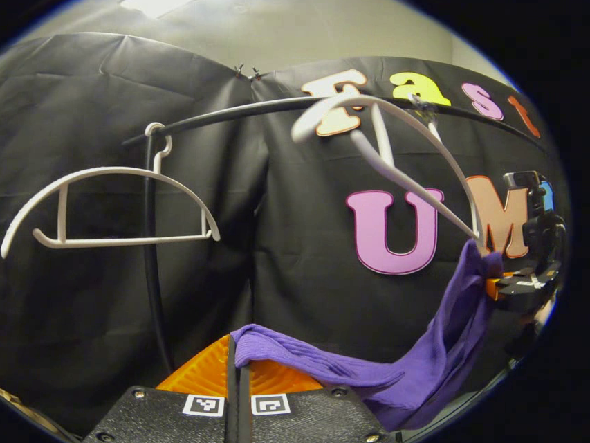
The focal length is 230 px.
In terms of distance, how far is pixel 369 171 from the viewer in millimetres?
685

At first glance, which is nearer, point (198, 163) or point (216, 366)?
point (216, 366)

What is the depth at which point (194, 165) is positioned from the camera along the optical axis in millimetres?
562

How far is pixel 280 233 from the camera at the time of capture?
0.791m

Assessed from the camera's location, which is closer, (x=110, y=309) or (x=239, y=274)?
(x=110, y=309)

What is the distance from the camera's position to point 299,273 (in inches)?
29.74

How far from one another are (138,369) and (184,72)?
106.4 centimetres

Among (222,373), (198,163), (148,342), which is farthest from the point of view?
(198,163)

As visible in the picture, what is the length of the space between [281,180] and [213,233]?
1.455 ft

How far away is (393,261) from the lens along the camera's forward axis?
633 mm

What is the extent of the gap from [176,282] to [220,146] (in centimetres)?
49.9

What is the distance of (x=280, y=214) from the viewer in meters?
0.796

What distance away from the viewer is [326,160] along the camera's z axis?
745 mm

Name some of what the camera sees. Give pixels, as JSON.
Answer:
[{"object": "tilted white hanger", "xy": [391, 154]}, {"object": "purple garment", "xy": [343, 369]}]

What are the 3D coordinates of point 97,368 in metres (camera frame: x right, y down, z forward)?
(-0.424, 0.396, 0.241)

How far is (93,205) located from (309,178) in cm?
65.4

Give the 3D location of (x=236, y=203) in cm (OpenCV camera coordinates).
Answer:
(-18.4, -6.5, 68.8)

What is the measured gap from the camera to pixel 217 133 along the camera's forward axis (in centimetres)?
66.1
